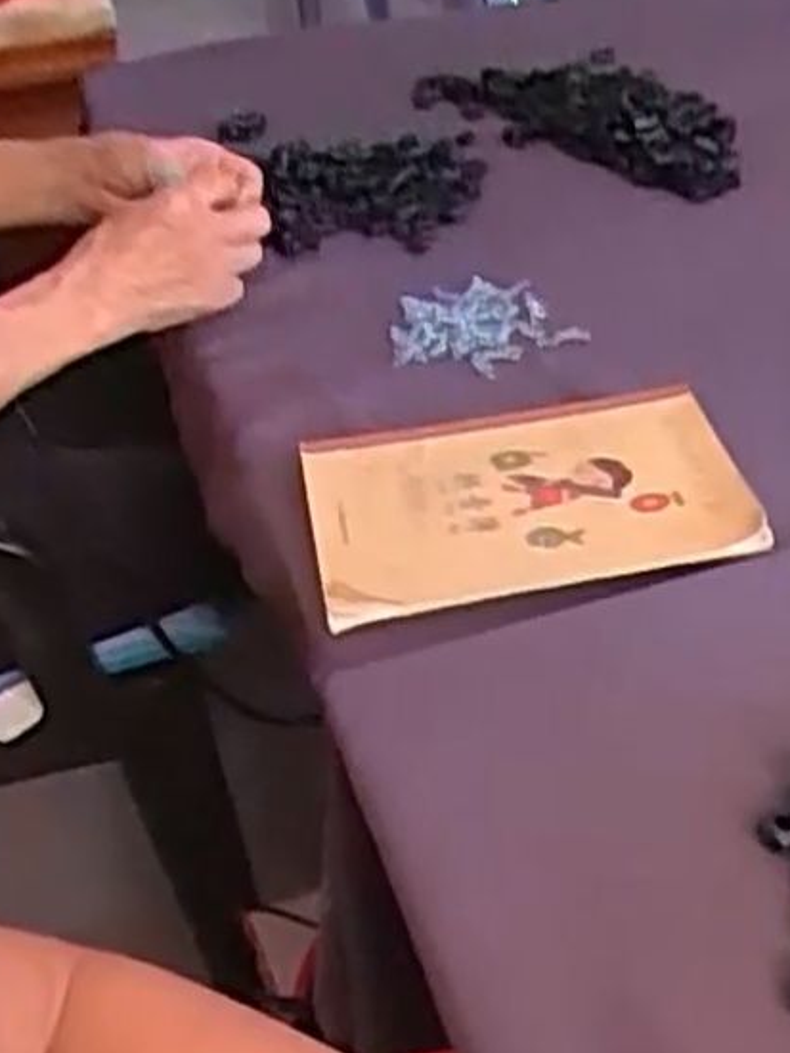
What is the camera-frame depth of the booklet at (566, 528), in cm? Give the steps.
Edges: (312, 543), (736, 462)
Physical span parallel to the image plane ≈ 21.0 cm
Apparent span = √((736 - 312)² + (543 - 462)²) = 432 px
Focal length ≈ 1380 px
Distance from the camera = focal length × physical span / apparent span = 1380 × 21.0 / 432 = 67.1 cm
